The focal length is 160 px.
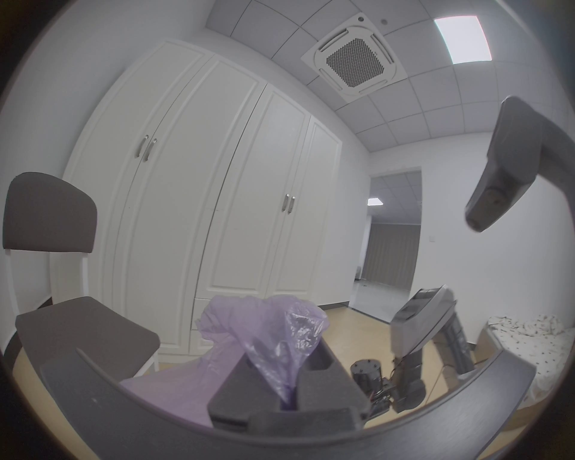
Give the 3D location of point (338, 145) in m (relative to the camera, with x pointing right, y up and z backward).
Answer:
(0.440, 0.734, -1.191)

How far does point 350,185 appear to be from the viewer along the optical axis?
225.7 cm

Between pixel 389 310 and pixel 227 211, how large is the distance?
3.197m

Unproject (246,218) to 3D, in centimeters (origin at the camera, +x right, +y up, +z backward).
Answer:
(-21.3, 6.4, -79.1)

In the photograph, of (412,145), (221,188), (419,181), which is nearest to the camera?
(221,188)

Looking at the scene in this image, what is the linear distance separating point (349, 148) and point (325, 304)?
2465mm

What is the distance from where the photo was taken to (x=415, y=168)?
6.356 feet

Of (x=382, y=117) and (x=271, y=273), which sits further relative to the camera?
(x=382, y=117)

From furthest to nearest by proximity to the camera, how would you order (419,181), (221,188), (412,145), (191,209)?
(419,181) > (412,145) > (221,188) > (191,209)

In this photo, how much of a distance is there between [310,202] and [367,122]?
2.122m

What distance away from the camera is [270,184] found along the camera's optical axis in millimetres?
859

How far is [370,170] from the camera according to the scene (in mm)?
2661

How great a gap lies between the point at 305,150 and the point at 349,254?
184.1cm

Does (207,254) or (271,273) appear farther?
(271,273)

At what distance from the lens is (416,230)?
443.2 centimetres

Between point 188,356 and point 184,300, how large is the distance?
0.374m

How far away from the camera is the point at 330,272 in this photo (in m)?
2.084

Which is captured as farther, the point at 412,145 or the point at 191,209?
the point at 412,145

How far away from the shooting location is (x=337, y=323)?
1687 mm

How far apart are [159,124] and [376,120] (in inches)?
106.15

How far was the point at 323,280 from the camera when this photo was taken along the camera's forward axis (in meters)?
2.010

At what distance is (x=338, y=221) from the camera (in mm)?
2123

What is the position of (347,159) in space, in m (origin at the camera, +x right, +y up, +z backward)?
(0.934, 1.110, -2.198)
